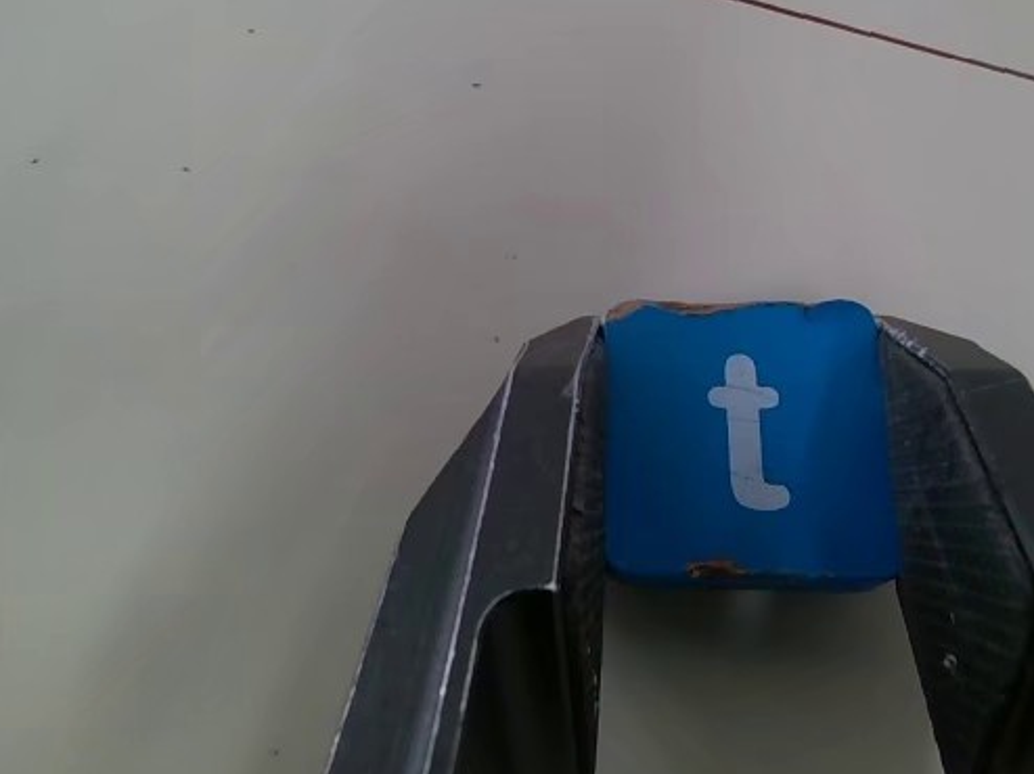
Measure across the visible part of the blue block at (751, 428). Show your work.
True size ≈ 3.3 cm
Edge pixels: (751, 307), (753, 587)
Size in pixels = √((753 - 751)² + (587 - 307)²) = 280 px
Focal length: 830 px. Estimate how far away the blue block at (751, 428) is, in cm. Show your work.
Distance from the camera = focal length · true size / size in pixels = 830 · 3.3 / 280 = 9.8 cm
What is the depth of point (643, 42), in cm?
14.4
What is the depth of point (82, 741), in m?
0.082
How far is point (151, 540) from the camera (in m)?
0.092
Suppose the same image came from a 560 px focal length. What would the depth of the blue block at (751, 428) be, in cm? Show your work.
Distance from the camera = focal length · true size / size in pixels = 560 · 3.3 / 280 = 6.6 cm
